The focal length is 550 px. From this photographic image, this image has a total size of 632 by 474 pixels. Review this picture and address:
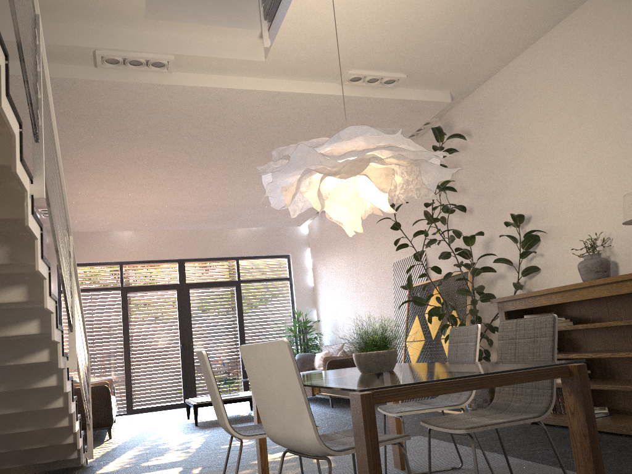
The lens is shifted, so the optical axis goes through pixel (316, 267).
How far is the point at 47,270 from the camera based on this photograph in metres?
3.21

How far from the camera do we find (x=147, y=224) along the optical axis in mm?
10020

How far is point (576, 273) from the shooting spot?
4.89 meters

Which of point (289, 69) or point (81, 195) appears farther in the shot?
point (81, 195)

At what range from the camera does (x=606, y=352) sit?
169 inches

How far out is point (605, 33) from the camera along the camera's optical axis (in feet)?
14.7

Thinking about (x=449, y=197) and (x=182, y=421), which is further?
(x=182, y=421)

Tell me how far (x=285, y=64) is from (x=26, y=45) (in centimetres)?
304

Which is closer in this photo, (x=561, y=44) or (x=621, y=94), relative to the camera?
(x=621, y=94)

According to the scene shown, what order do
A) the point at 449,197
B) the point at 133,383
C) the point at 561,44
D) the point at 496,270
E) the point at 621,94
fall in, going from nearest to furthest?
the point at 621,94 < the point at 561,44 < the point at 496,270 < the point at 449,197 < the point at 133,383

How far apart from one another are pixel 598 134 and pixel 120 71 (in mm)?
4217

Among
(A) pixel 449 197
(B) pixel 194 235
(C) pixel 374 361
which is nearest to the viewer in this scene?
(C) pixel 374 361

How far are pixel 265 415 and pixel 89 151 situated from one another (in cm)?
514

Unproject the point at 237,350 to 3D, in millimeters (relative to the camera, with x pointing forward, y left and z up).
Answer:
(11119, 1589, -1692)

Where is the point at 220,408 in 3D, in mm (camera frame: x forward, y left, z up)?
(2795, 491, -722)

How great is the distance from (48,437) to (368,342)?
10.6 feet

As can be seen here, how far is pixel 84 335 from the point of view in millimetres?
5002

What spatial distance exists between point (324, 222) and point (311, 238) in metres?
0.84

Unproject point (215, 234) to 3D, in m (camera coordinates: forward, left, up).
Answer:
(11.21, 2.06, 0.67)

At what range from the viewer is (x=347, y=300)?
393 inches

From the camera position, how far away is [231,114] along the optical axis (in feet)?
19.2

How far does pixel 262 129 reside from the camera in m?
6.32

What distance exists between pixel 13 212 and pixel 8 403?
2.05m
